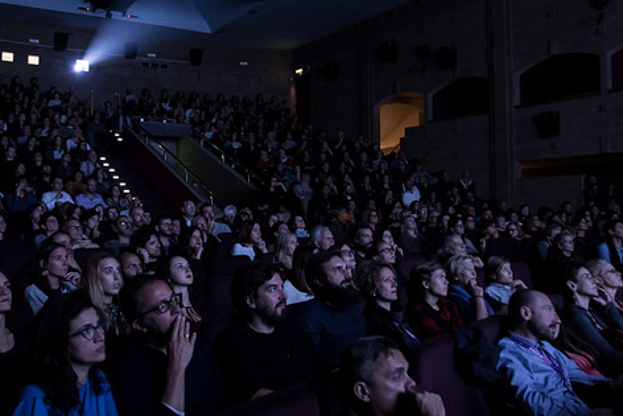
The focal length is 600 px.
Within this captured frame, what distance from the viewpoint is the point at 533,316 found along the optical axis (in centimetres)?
282

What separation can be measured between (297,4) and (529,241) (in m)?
10.3

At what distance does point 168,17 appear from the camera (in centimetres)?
1730

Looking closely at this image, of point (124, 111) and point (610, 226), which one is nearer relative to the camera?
point (610, 226)

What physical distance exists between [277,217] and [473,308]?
158 inches

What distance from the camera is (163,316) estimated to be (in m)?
2.20

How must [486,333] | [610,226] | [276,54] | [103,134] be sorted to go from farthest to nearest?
[276,54] > [103,134] > [610,226] > [486,333]

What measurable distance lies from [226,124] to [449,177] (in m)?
6.14

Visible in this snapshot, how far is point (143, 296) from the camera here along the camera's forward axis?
2.23m

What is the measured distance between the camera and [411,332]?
125 inches

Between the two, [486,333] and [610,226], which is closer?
[486,333]

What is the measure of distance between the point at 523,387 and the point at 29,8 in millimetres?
16663

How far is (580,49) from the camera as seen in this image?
11.9 meters

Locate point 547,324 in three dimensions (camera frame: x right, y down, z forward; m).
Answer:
(1.07, 0.53, 2.81)

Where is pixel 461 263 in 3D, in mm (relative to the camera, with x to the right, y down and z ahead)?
(974, 359, 3987)

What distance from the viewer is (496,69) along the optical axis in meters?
13.4

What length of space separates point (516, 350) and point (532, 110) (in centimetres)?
1116

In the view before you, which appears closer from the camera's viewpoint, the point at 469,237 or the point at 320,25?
the point at 469,237

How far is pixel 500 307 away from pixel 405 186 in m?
8.37

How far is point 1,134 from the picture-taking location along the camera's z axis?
34.8ft

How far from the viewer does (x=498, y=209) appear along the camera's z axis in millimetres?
11636

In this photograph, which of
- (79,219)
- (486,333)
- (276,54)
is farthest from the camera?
(276,54)

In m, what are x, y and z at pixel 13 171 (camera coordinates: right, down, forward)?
(-4.52, -0.56, 9.02)
